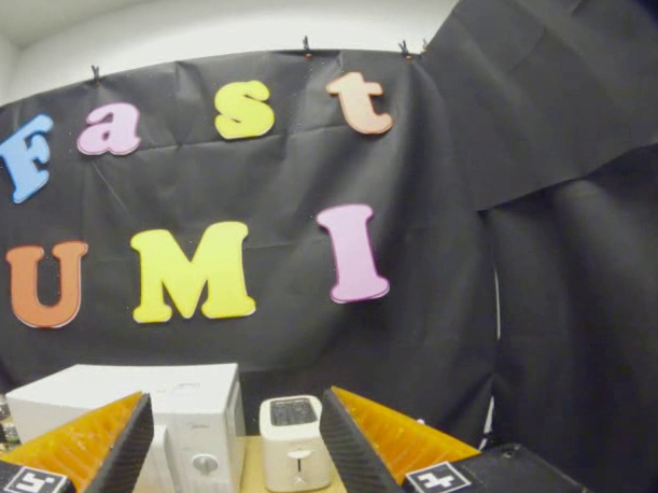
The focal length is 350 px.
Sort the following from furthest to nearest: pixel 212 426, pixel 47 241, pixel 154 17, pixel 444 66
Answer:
pixel 154 17 → pixel 444 66 → pixel 47 241 → pixel 212 426

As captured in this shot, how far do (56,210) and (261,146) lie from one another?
701 millimetres

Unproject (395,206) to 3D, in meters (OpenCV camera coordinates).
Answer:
(0.206, -0.135, 1.028)

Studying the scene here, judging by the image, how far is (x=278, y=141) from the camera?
3.410 feet

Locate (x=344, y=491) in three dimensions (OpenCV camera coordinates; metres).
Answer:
(0.076, 0.520, 0.513)

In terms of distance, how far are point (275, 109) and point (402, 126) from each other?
1.399ft

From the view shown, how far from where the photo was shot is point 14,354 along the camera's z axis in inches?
26.47

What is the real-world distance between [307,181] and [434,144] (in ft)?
1.550

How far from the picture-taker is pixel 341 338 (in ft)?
3.147

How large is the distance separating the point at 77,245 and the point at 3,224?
321 millimetres

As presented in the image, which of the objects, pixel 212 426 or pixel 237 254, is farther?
pixel 237 254

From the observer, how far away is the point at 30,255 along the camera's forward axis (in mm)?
768

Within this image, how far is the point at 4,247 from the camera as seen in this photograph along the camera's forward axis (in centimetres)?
74.2

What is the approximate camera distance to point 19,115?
2.704 ft

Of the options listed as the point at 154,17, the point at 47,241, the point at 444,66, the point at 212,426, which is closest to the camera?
the point at 212,426

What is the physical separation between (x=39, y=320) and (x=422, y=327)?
1.167 metres

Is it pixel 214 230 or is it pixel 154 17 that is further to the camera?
pixel 154 17

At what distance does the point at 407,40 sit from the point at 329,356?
1416mm

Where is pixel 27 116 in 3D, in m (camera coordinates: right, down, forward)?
(-1.059, -0.593, 0.834)

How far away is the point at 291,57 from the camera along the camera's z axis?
3.671 feet

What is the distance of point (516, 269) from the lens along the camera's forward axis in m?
0.922

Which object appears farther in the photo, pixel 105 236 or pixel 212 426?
pixel 105 236

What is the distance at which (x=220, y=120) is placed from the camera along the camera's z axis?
1.026 meters
